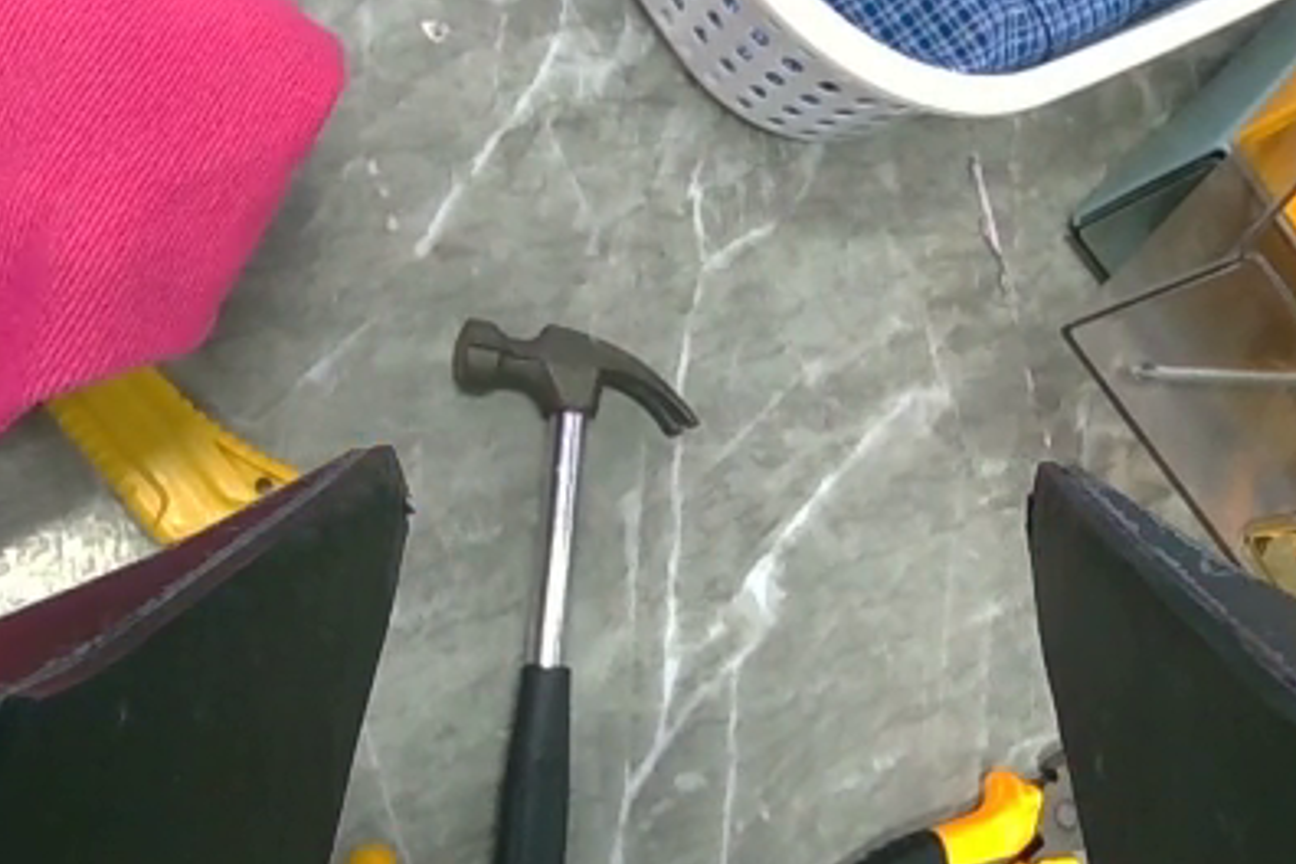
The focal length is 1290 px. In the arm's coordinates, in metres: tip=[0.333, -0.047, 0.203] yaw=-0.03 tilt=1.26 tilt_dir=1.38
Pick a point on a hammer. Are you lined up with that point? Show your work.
Hammer: pixel (561, 368)
Going straight down, the gripper lands at: (385, 640)
Gap right in the image ≈ 0.034 m
Gap up in the image ≈ 0.069 m
Image right, in the arm's axes = (cos(yaw), sin(yaw)) = (cos(-0.03), sin(-0.03)) = (1.000, -0.030)
Image up, in the arm's axes = (-sin(yaw), cos(yaw)) = (0.030, 1.000)
Move = gap right × image right + gap up × image up = 0.034 × (1.000, -0.030) + 0.069 × (0.030, 1.000) = (0.036, 0.068) m
Goal = tip + move = (0.333, -0.047) + (0.036, 0.068) = (0.369, 0.021) m
Length of the move = √(0.036² + 0.068²) = 0.077 m
Lined up (within 0.02 m)? 0.077 ≥ 0.02, so no
